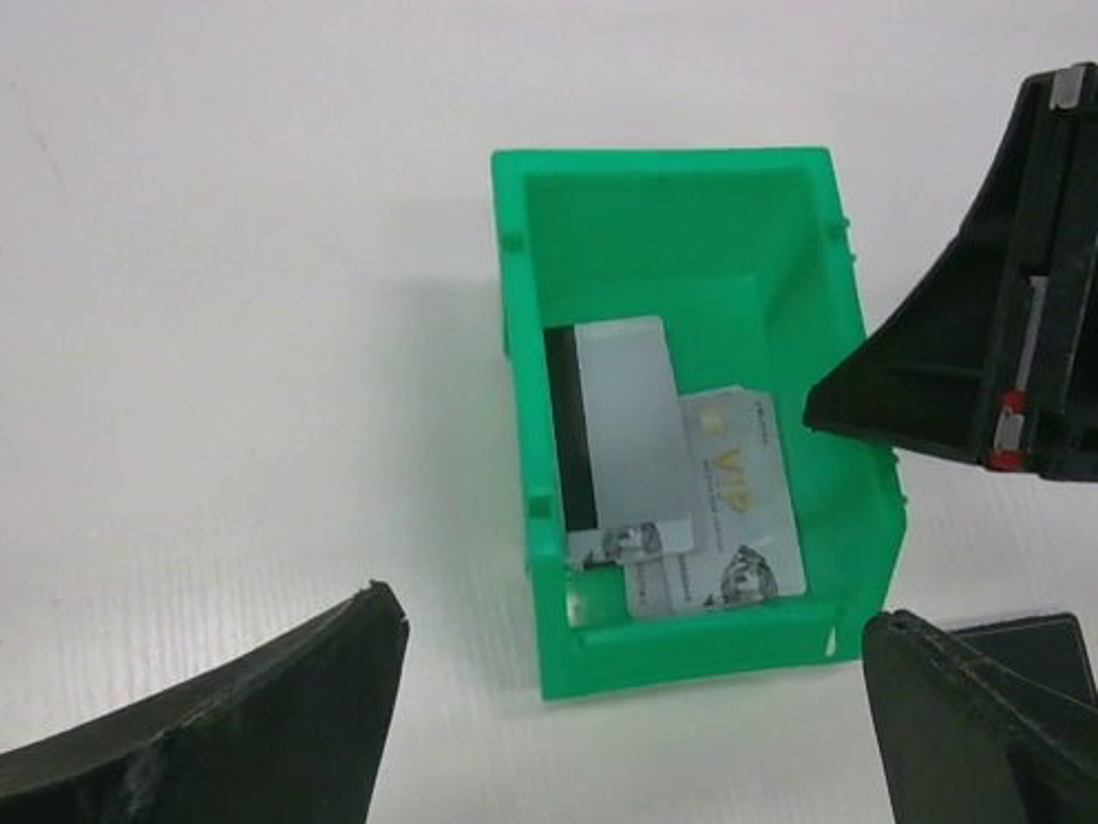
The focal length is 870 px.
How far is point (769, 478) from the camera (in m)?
0.343
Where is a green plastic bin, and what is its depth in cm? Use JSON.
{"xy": [725, 244], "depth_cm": 34.1}
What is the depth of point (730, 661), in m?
0.304
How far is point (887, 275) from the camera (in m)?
0.415
